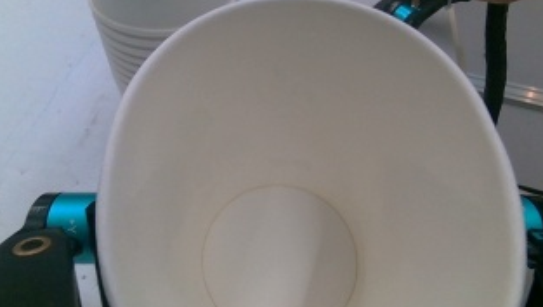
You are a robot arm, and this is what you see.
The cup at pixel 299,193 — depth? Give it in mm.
147 mm or so.
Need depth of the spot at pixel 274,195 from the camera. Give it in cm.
Close to 14.6 cm.
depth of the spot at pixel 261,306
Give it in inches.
Depth: 4.7 in.
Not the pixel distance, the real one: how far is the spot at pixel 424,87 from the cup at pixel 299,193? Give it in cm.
Straight line: 7.0 cm.
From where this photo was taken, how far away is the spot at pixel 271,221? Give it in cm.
That's 14.1 cm.
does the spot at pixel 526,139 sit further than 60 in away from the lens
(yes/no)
No
